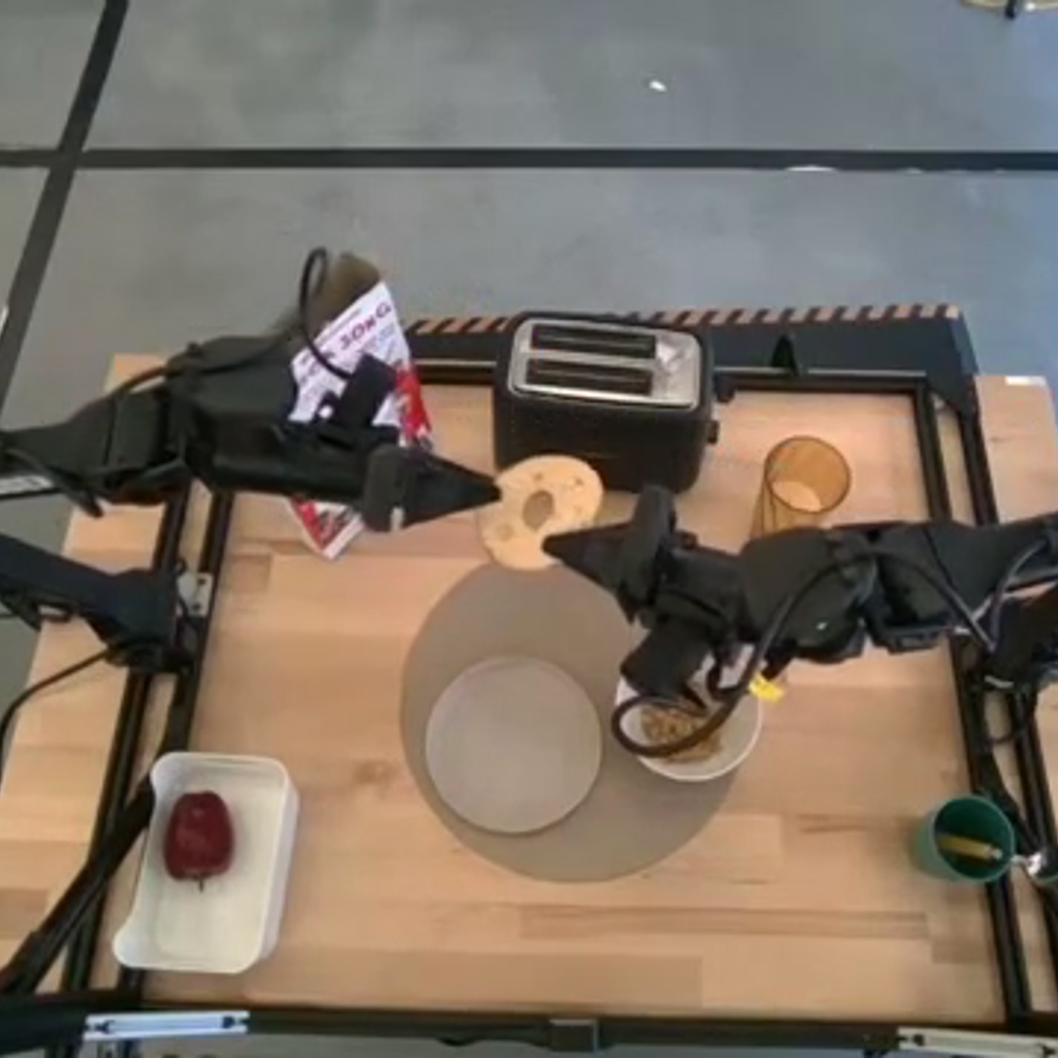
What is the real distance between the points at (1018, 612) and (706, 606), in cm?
44.7
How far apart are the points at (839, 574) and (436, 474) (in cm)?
28.5
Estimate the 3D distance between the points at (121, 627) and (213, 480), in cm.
32.3
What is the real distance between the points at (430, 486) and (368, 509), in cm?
7.0
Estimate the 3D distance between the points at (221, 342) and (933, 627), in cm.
47.9
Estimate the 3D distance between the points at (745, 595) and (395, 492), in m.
0.235
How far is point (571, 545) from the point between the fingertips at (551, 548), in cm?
2.0
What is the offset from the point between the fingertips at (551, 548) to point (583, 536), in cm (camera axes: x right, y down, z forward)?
2.3, -0.9, -1.5
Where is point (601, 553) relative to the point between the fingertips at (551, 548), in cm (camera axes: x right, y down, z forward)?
3.5, 0.4, -2.6
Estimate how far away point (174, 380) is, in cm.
57.6
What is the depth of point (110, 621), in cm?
89.4
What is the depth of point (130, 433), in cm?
63.2
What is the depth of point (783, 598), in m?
0.523
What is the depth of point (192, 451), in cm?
61.8
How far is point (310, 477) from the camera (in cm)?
65.8
